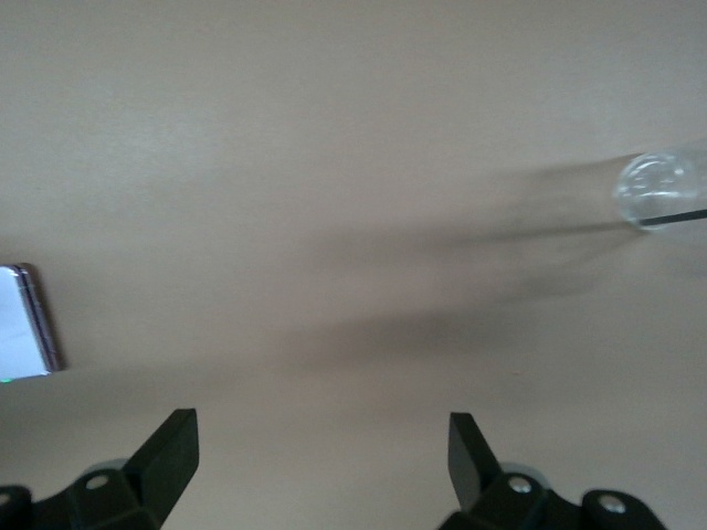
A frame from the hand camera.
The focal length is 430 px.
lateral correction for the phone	228 mm to the left.
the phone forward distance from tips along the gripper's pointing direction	147 mm.
